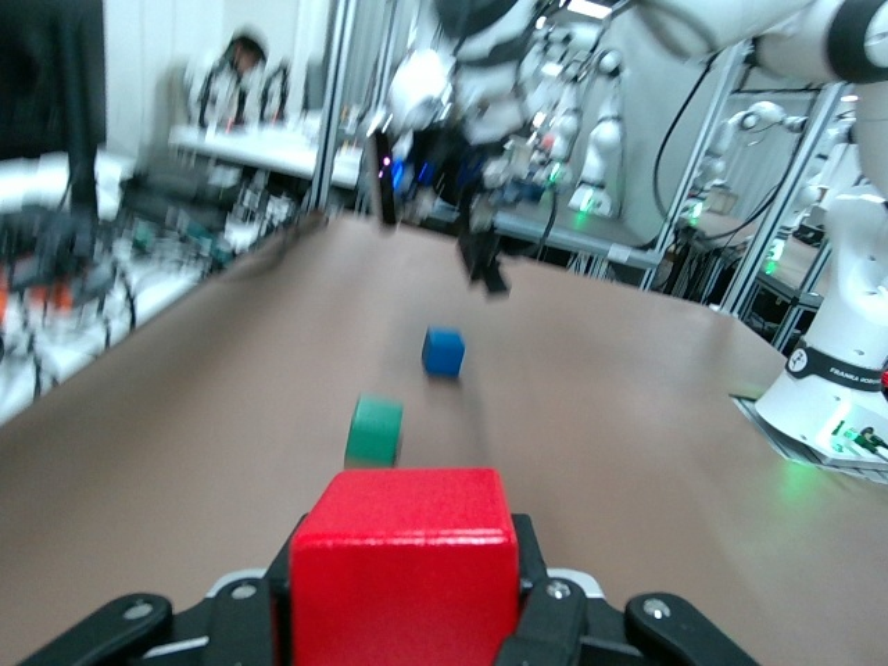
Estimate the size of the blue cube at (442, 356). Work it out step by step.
Actual size ~ 7.4 cm
Endpoints: (440, 378), (446, 327)
Size in the image = sqrt((446 - 440)**2 + (378 - 327)**2) = 51 px
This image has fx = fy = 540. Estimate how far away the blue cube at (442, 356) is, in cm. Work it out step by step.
Distance = focal length * actual size / size in the image = 540 * 7.4 / 51 = 78.4 cm
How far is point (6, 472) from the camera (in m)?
0.44
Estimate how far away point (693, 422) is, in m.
0.84
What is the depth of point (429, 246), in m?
1.43
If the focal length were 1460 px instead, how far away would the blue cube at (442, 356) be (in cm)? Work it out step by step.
Distance = focal length * actual size / size in the image = 1460 * 7.4 / 51 = 211.8 cm
